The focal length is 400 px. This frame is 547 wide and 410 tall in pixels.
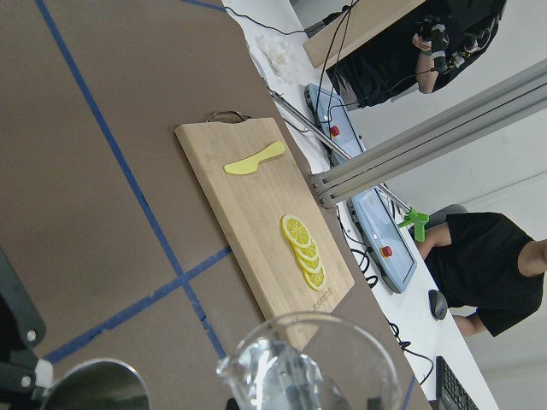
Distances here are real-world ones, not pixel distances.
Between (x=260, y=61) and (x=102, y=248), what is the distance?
0.775 meters

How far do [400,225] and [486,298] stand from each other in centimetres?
68.6

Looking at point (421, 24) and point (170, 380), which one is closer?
point (170, 380)

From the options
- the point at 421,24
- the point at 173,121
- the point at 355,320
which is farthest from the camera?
the point at 421,24

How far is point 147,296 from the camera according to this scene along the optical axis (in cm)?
39.2

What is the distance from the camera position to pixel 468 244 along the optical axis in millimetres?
1635

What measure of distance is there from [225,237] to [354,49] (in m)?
1.073

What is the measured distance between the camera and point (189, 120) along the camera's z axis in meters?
0.549

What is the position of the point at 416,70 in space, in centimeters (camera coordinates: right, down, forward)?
(55.2, -51.8, 153.5)

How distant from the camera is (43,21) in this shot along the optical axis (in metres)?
0.426

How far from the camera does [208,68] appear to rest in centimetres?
63.5

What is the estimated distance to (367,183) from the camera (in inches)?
27.07

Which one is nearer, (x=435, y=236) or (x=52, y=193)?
(x=52, y=193)

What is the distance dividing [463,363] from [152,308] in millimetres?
1252

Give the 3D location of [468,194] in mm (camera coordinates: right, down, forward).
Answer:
(1186, -57, 2414)

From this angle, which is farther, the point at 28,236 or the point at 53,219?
the point at 53,219

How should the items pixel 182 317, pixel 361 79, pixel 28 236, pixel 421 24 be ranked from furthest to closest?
pixel 361 79, pixel 421 24, pixel 182 317, pixel 28 236

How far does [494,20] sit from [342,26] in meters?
0.426

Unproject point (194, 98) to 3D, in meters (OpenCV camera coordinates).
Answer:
(-0.117, -0.153, 0.576)

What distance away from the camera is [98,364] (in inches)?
6.74

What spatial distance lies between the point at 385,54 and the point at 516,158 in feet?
4.119

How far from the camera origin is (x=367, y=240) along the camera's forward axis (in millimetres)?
1056

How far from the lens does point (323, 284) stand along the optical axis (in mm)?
609
